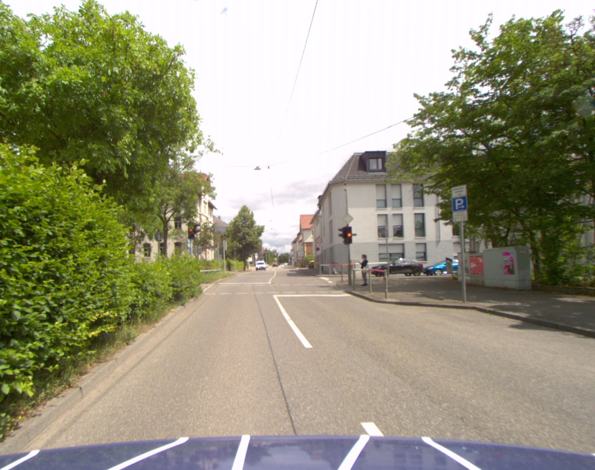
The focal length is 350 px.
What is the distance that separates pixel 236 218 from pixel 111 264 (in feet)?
177

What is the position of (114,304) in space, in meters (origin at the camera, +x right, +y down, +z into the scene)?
(-2.68, 1.01, 4.73)

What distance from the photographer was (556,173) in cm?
1154

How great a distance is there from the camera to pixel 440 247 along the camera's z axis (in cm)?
3533

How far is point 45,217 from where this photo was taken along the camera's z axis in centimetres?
325

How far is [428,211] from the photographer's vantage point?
35.6 metres

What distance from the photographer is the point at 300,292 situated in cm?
1647

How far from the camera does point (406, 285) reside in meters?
18.4

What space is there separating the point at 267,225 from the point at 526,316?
5153 cm

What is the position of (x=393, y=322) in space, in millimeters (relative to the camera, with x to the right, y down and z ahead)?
(2332, 2227, 9140)

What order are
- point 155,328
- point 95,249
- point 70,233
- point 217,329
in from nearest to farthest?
point 70,233
point 95,249
point 155,328
point 217,329

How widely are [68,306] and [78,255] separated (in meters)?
0.63

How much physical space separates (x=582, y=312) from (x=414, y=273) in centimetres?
2084

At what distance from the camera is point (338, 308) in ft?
38.2

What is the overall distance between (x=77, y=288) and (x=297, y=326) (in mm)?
5574

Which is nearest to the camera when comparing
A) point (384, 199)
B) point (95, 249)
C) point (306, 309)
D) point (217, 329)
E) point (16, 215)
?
point (16, 215)

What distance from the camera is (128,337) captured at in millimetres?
6328

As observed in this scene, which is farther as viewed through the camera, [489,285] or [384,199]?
[384,199]

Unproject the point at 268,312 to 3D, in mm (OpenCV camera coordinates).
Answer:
(-957, 2354, 10538)

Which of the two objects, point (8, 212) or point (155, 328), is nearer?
point (8, 212)

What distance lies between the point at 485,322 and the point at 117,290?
8666 millimetres

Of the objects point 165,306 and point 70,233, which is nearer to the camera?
point 70,233

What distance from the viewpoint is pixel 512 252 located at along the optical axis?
1393 centimetres
